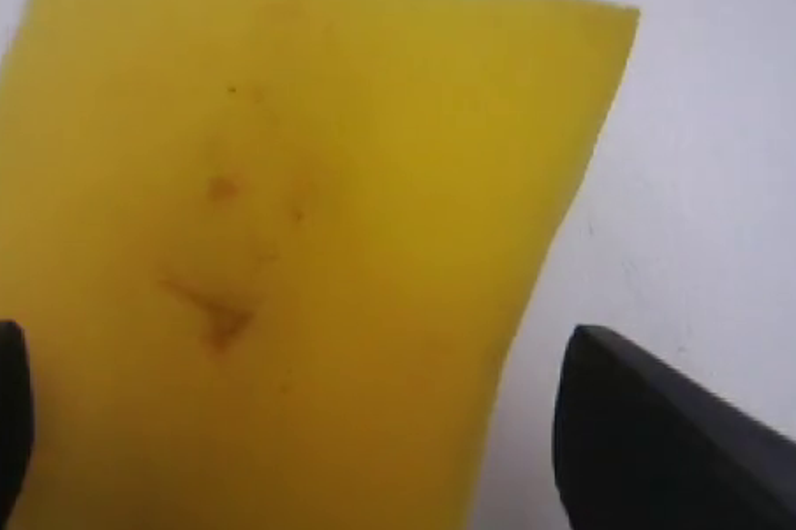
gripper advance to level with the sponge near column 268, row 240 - 1.0 in
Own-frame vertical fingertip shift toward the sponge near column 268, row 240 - up
